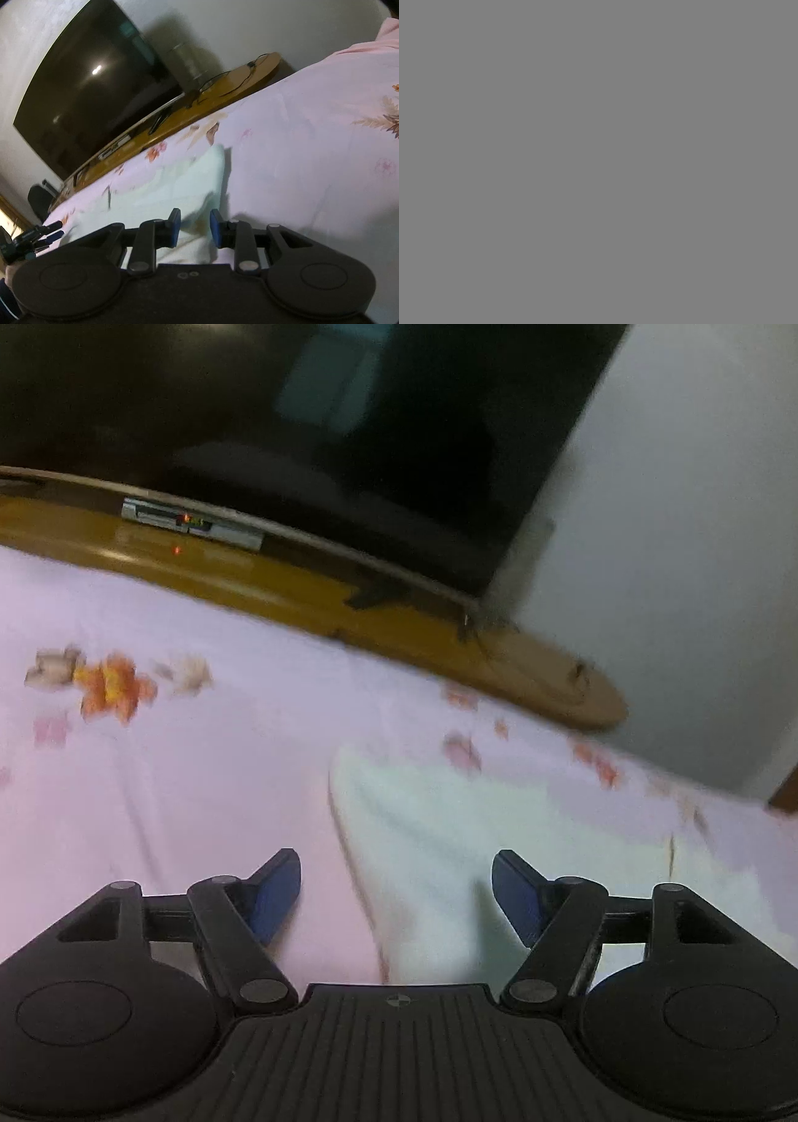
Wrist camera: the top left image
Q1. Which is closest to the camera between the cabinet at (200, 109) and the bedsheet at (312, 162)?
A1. the bedsheet

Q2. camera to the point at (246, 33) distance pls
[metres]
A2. approx. 0.759 m

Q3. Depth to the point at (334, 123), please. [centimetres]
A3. approx. 17.4 cm

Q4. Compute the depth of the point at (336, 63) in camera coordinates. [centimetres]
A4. approx. 25.7 cm

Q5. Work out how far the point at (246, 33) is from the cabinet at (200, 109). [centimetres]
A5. approx. 54.4 cm

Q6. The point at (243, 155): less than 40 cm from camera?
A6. yes

